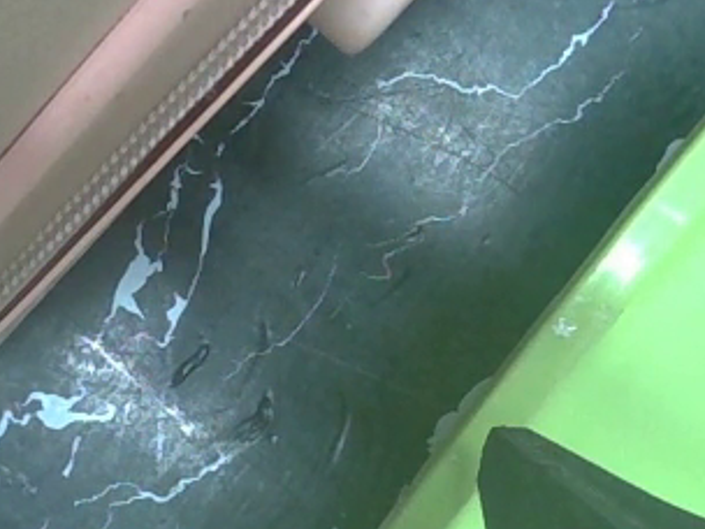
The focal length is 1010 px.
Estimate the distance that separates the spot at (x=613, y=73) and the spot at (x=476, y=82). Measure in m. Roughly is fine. 0.03 meters.
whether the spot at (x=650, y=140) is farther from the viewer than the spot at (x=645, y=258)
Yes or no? Yes.
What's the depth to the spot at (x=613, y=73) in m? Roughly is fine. 0.24 meters.
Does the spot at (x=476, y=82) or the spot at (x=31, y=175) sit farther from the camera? The spot at (x=476, y=82).
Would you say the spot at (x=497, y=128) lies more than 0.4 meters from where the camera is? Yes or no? No.
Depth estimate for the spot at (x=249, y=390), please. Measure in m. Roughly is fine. 0.25 meters.
